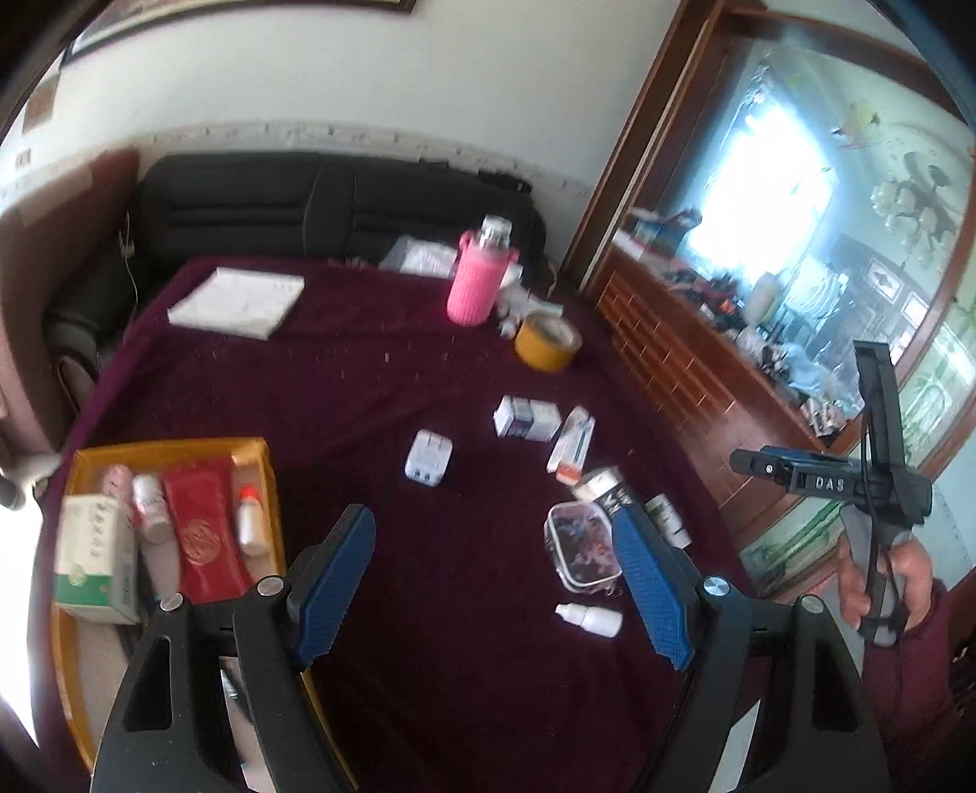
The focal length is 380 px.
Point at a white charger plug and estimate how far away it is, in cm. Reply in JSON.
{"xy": [428, 466], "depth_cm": 37.8}
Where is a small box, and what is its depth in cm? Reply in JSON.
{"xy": [527, 418], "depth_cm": 46.7}
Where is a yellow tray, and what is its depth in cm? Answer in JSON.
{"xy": [263, 463], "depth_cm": 29.0}
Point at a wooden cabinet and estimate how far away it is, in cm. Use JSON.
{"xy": [682, 372], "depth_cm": 111.7}
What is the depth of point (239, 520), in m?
0.26
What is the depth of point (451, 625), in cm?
28.8
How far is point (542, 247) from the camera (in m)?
1.65
